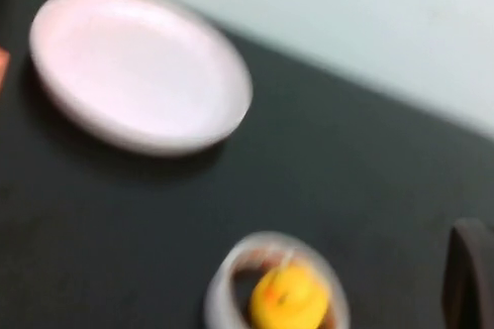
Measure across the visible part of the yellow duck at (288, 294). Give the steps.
Actual size: about 5.3 cm
Endpoints: (252, 294), (328, 294)
Apparent size = 328 - 252 = 76 px
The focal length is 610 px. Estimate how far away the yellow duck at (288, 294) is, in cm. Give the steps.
Depth = focal length * actual size / apparent size = 610 * 5.3 / 76 = 42.5 cm
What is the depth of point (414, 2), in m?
0.699
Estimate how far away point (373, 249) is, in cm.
53.1
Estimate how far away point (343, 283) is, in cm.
48.5
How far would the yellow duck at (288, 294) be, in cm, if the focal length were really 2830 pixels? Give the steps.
Depth = focal length * actual size / apparent size = 2830 * 5.3 / 76 = 197.4 cm
